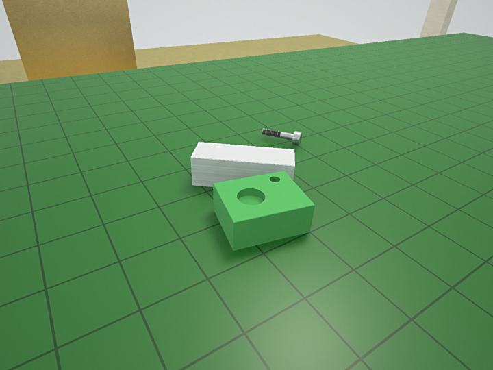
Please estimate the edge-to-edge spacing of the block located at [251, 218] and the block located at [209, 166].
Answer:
5mm
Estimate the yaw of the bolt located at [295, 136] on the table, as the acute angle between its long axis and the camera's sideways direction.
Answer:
22 deg
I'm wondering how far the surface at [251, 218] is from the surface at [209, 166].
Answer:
105mm
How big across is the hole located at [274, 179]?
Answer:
11mm
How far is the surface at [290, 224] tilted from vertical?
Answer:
0 deg
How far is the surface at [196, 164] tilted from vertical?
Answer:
0 deg
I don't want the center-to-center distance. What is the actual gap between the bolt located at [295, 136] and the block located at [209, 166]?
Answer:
83mm
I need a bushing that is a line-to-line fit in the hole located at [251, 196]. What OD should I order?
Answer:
27mm
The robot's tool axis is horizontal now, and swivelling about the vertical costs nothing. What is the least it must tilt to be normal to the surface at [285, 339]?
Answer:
90 deg
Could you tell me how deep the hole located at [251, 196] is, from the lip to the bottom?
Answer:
9mm
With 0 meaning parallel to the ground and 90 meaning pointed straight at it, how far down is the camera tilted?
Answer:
34 deg
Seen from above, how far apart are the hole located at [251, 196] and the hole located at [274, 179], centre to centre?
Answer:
40mm
